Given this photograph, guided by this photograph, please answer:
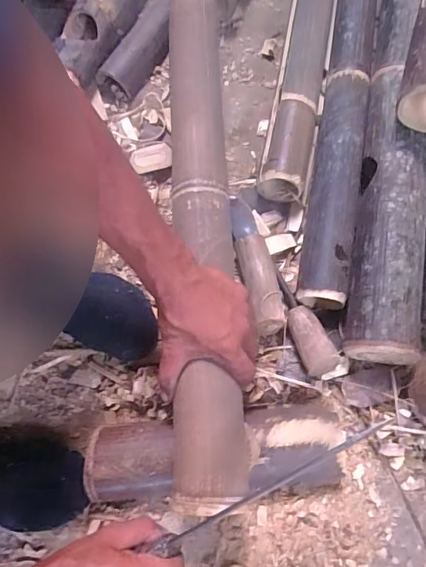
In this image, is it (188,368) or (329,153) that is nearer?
(188,368)

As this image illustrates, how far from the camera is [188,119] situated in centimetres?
57.1

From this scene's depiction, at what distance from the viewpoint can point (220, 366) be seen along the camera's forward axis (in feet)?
1.467

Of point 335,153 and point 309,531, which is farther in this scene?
point 335,153

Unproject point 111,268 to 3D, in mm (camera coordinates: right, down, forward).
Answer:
(-139, -20, 596)

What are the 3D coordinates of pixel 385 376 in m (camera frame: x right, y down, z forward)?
(0.210, 0.112, 0.504)

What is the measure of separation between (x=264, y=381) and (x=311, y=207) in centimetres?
22.8

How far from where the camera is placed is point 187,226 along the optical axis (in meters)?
0.508

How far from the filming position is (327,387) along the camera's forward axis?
1.673ft

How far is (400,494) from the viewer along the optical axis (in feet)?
1.557

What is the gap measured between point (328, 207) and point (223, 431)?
295 mm

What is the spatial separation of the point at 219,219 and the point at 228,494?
0.298 meters

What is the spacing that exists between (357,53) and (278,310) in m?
0.389

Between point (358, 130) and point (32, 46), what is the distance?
1.393ft

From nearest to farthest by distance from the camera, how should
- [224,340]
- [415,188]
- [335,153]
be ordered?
[224,340]
[415,188]
[335,153]

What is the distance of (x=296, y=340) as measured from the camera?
1.640 feet

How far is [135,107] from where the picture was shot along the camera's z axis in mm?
672

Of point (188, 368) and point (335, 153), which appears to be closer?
point (188, 368)

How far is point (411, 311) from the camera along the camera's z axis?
46.8 cm

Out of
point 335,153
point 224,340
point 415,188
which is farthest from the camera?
point 335,153

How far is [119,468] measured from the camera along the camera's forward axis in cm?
46.3

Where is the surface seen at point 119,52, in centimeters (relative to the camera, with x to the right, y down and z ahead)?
(-14.5, -36.2, 68.2)

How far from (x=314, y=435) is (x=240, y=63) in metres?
0.585
